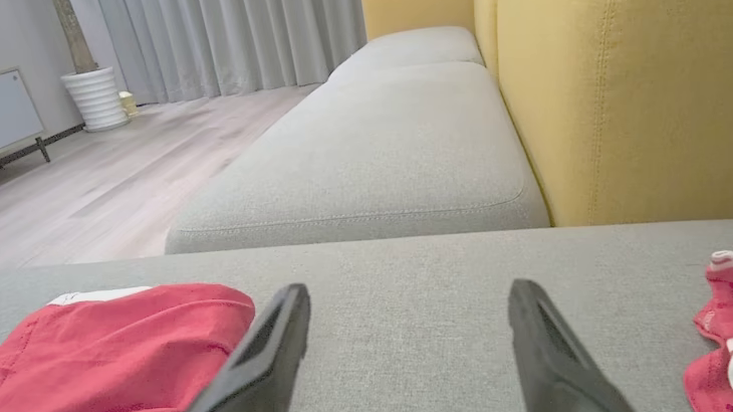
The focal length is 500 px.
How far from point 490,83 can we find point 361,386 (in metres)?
1.159

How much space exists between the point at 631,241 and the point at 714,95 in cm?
19.3

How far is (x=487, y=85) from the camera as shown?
4.201 ft

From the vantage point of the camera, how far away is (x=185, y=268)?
51.8cm

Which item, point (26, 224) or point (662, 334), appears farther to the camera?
point (26, 224)

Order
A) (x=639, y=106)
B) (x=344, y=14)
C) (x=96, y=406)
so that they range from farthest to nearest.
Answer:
(x=344, y=14) > (x=639, y=106) > (x=96, y=406)

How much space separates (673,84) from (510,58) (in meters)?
0.694

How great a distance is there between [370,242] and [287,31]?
360.4 cm

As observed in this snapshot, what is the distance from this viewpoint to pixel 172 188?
2056mm

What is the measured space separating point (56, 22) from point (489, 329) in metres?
3.938

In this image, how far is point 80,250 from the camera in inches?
62.98

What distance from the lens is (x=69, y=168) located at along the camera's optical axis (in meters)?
2.638

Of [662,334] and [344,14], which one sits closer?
[662,334]

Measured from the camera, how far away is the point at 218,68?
4009 mm

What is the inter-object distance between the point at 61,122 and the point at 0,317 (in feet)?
11.034

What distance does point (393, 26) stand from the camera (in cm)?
285.3

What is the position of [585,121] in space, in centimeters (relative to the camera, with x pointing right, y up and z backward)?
(24.9, 9.6, -55.6)

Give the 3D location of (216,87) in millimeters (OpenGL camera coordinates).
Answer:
(-1169, 915, -4086)

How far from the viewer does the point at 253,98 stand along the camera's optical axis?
12.062ft

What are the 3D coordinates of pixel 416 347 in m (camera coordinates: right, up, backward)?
(0.033, -0.094, -0.321)

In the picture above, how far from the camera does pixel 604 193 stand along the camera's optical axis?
565 mm

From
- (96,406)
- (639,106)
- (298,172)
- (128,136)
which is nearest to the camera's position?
(96,406)
